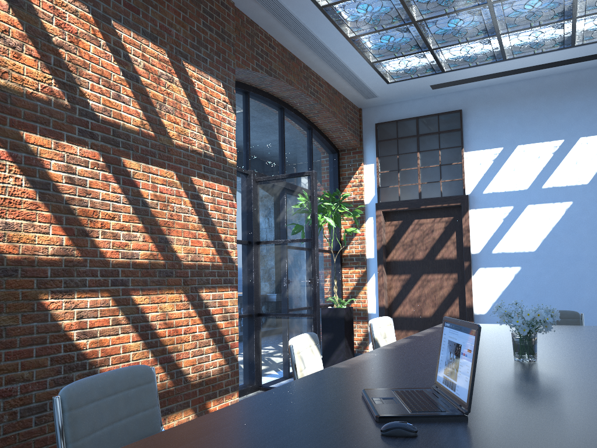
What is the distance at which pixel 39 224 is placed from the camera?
3.08 meters

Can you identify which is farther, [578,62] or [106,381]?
[578,62]

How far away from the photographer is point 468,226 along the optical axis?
742 centimetres

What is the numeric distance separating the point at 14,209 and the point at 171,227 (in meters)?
1.32

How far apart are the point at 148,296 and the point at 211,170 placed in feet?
4.45

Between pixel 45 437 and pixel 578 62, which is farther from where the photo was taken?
pixel 578 62

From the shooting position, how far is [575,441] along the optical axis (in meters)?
1.31

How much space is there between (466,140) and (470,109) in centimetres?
45

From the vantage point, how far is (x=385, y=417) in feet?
5.00

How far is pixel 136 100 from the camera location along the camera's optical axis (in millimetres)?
3847

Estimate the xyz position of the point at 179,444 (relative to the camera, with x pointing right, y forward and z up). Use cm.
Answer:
(-31, 136, -52)

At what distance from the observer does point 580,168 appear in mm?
6894

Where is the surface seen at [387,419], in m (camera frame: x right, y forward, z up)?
(0.26, 1.52, -0.52)

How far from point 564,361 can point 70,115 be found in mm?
3207

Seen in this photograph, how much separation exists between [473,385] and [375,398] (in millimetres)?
356

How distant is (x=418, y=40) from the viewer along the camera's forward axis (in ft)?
19.8

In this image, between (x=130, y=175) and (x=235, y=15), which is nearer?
(x=130, y=175)

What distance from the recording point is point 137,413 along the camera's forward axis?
1.92 meters

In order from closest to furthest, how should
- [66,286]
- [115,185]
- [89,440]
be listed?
[89,440], [66,286], [115,185]

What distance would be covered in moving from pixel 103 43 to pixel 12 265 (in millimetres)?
1677

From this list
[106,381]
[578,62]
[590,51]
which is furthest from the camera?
[578,62]

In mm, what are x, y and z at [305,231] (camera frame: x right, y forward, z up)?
(75, 5787, 143)

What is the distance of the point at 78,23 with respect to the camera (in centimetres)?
341
